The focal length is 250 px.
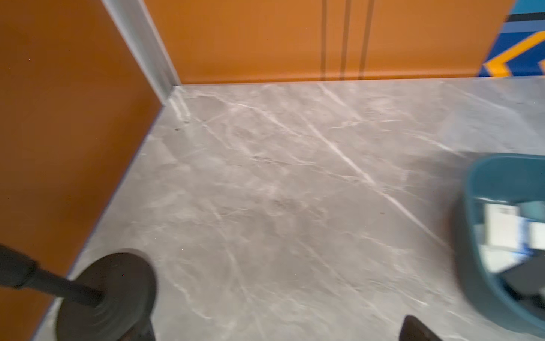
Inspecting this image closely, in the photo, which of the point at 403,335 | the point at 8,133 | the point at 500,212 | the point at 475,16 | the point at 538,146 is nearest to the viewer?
the point at 403,335

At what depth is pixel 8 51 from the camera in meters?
0.310

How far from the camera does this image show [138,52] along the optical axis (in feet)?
1.650

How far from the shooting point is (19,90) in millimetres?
319

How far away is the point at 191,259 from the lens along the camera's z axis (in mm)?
316

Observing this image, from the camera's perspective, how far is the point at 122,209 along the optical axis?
381 millimetres

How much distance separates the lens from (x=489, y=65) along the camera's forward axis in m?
0.446

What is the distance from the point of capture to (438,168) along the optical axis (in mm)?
338

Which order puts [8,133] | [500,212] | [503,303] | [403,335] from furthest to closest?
[8,133]
[500,212]
[503,303]
[403,335]

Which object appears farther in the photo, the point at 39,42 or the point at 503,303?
the point at 39,42

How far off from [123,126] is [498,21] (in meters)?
0.644

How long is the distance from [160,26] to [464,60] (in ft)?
1.826

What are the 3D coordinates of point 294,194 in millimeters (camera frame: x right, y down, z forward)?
(31, 33, 349)

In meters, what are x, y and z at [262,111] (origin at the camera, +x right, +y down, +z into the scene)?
(-0.018, -0.098, 0.464)

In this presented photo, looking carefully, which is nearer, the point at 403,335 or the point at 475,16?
the point at 403,335

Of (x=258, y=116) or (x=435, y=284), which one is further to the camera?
(x=258, y=116)

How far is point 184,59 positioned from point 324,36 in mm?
287

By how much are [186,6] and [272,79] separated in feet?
0.631

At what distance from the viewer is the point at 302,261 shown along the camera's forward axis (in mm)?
293

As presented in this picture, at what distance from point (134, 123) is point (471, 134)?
1.874 ft

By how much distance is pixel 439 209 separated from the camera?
30.4cm

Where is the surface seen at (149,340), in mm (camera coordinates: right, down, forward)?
(-45, 59, 90)

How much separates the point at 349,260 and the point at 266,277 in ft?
0.324
